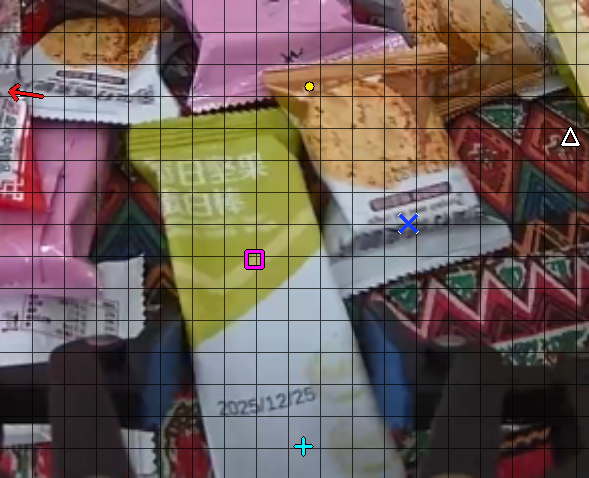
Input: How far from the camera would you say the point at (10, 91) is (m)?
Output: about 0.169 m
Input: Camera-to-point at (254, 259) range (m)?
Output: about 0.154 m
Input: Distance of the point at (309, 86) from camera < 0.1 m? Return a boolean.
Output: false
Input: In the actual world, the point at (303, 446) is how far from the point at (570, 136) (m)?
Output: about 0.167 m
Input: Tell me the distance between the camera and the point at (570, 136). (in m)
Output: about 0.223 m
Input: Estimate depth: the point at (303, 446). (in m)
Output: about 0.129 m
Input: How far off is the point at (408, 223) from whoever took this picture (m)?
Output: about 0.169 m
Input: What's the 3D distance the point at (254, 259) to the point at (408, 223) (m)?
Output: about 0.046 m
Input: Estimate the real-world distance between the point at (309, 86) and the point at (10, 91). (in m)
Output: about 0.093 m
